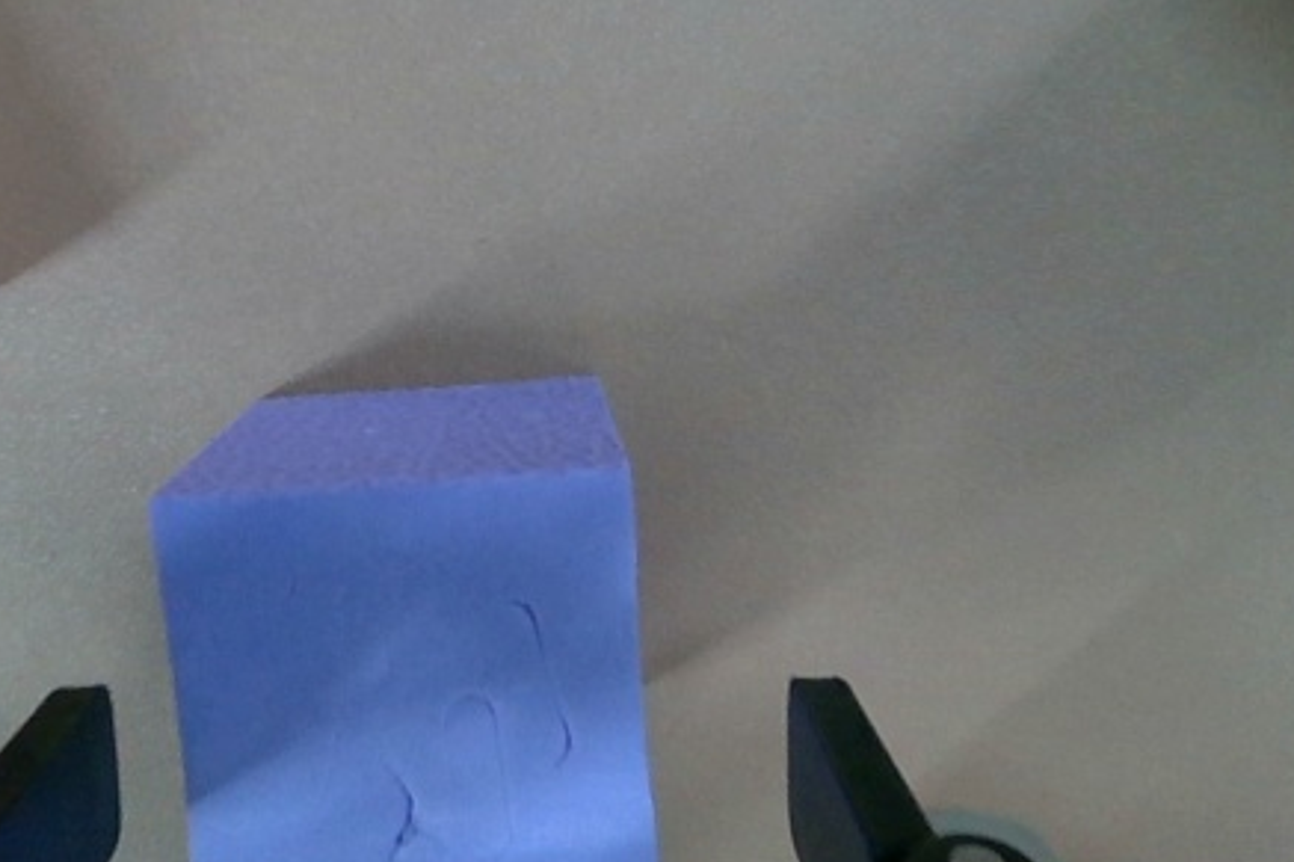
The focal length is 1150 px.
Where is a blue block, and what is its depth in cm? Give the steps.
Location: (398, 590)
Edge pixels: (175, 674), (636, 642)
Apparent size = sqrt((636 - 175)^2 + (674 - 642)^2) = 462 px
Physical size ≈ 5.4 cm
Depth = focal length * physical size / apparent size = 1150 * 5.4 / 462 = 13.4 cm
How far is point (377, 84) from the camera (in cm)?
19.3
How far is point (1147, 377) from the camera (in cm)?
20.0
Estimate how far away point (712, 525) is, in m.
0.20
